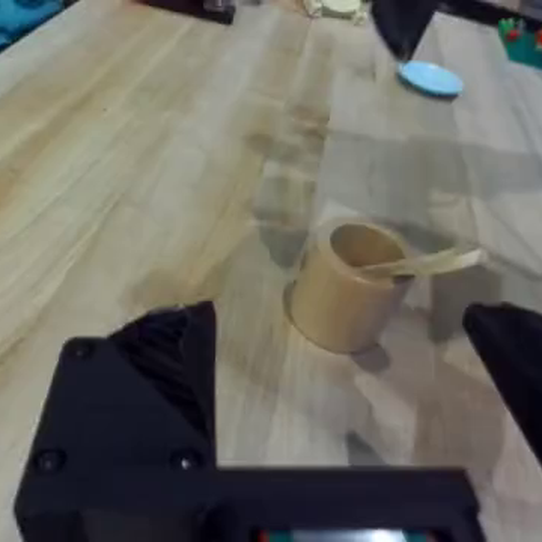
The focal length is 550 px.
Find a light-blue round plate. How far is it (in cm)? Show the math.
Location: (426, 76)
Edges: (399, 68), (463, 89)
Apparent size = √((463 - 399)² + (89 - 68)²) = 67 px
Physical size ≈ 7.9 cm
Distance = focal length · physical size / apparent size = 550 · 7.9 / 67 = 64.9 cm
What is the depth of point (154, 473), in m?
0.100
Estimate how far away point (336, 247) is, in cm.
32.2
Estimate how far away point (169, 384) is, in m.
0.129
